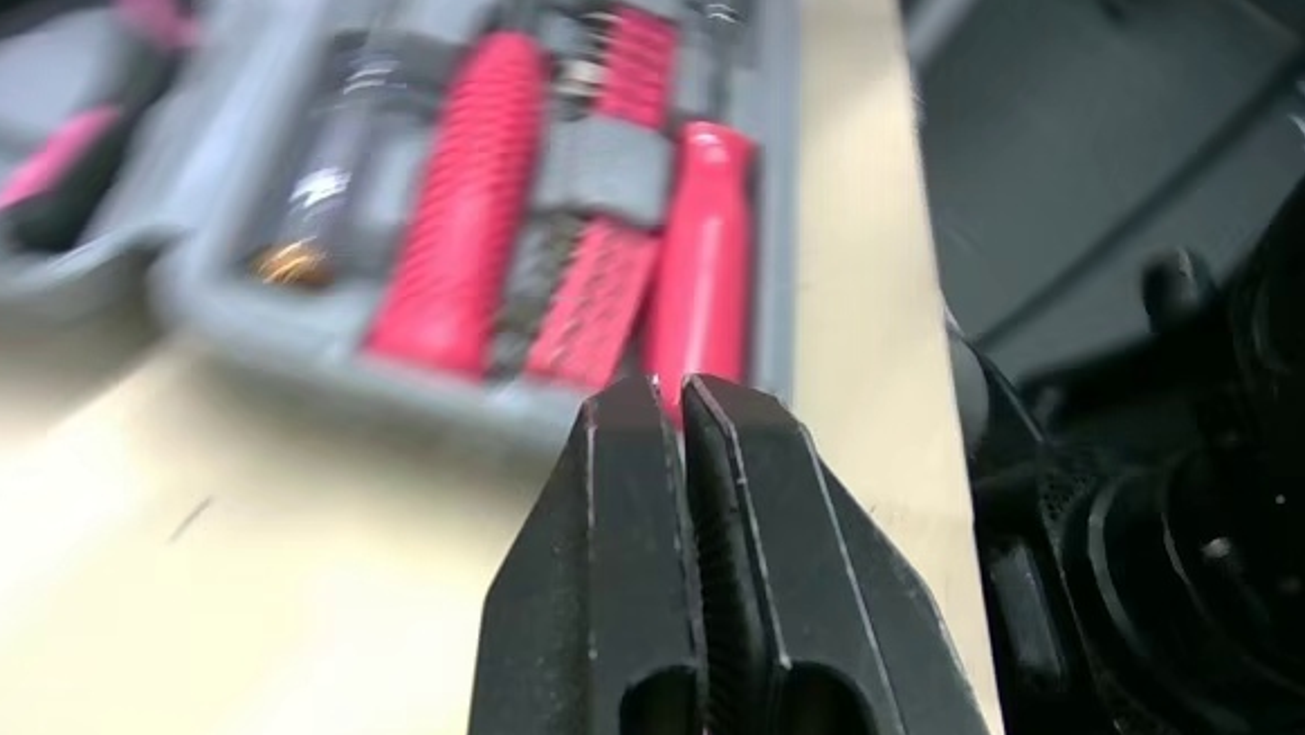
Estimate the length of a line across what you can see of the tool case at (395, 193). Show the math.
True size ≈ 14.4 cm
Opposite edges: (171, 193), (794, 193)
Size in the image = 794 - 171 = 623 px
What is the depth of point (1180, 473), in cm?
26.3
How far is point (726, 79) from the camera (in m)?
0.244
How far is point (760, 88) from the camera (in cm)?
24.6
